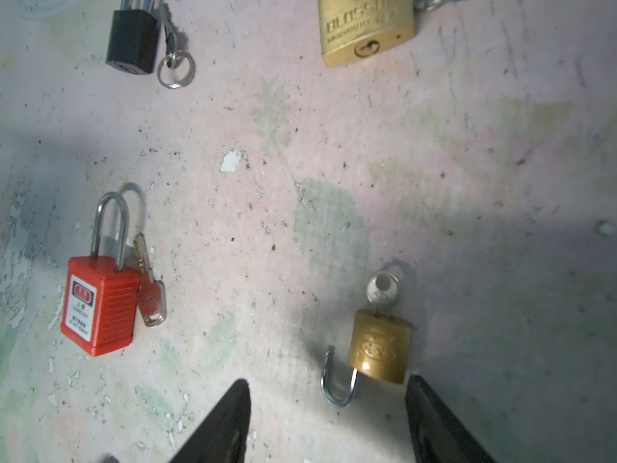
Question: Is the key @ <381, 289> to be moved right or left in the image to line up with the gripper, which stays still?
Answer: left

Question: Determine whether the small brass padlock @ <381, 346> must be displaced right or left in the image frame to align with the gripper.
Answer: left

